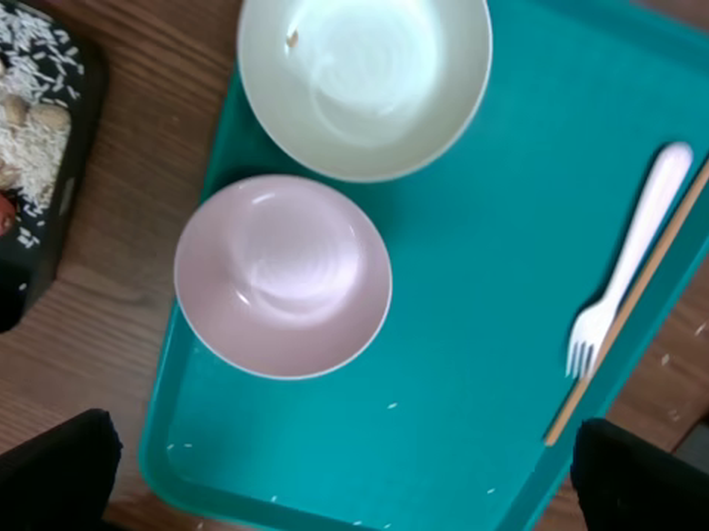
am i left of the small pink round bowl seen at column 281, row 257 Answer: no
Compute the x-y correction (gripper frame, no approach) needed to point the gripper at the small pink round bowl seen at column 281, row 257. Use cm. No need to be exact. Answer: Go 4 cm left and 6 cm down.
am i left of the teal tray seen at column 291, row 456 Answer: no
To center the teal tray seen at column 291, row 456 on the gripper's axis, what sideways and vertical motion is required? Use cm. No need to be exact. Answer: Move the gripper 4 cm left and 21 cm down.
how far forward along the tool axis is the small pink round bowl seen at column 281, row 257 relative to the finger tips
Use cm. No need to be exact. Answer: Estimated 20 cm.
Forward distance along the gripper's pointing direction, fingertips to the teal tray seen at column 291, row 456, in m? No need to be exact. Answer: 0.19 m forward.
